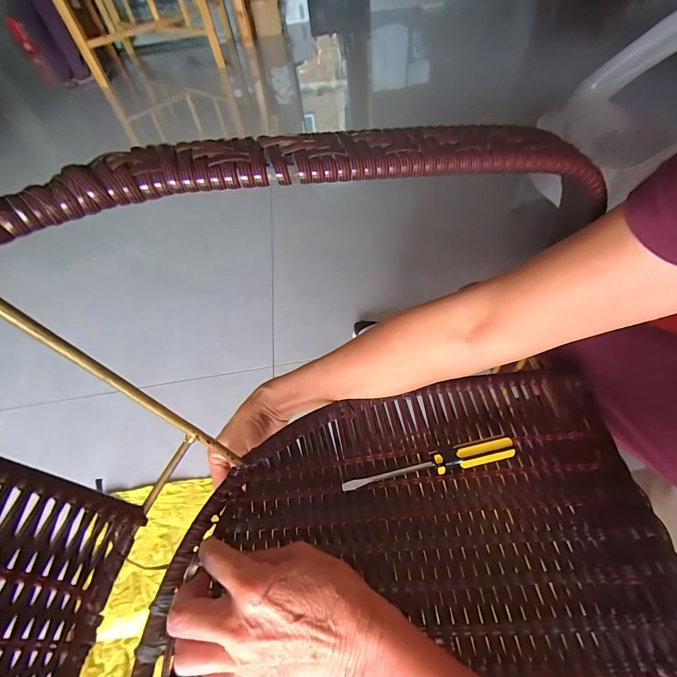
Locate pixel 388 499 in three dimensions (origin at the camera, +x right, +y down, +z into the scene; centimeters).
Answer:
(4.2, 13.4, 28.4)

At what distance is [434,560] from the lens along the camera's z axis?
257 millimetres

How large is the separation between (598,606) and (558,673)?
5.2 cm

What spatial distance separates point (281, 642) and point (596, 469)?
27.2cm

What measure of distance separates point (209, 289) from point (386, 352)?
89.5 centimetres

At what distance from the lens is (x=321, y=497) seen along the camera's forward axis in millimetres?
286

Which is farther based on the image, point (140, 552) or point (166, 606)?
point (140, 552)

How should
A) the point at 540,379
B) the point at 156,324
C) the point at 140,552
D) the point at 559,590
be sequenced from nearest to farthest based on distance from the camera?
the point at 559,590 < the point at 540,379 < the point at 140,552 < the point at 156,324

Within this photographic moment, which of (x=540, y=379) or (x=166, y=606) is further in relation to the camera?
(x=540, y=379)

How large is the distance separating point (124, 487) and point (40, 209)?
79.0 cm

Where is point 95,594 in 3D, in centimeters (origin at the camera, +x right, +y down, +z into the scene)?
(-14.0, 14.7, 19.6)

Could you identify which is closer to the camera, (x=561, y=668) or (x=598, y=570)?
(x=561, y=668)

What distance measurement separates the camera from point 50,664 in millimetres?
170

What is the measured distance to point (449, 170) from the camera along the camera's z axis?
186 millimetres

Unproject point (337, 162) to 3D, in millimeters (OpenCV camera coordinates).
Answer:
(-1, -90, 174)

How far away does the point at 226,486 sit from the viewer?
28.6cm

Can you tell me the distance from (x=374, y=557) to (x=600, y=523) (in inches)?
6.92

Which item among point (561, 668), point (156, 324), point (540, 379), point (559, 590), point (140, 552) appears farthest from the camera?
point (156, 324)

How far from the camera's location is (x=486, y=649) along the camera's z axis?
22.4cm

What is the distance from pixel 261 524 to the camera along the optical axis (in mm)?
277

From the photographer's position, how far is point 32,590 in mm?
166

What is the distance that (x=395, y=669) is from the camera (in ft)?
0.609

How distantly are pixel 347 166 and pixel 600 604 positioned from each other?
328 mm
